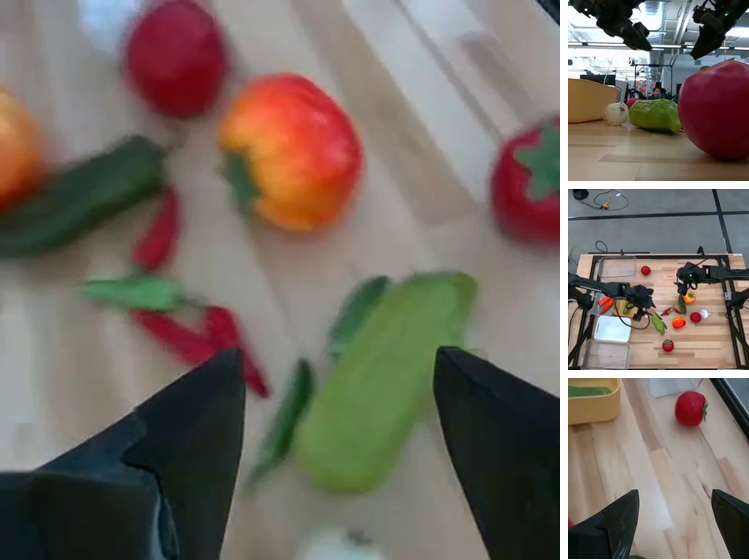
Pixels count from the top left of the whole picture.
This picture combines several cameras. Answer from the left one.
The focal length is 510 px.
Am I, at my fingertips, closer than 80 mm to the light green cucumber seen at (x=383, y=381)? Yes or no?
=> no
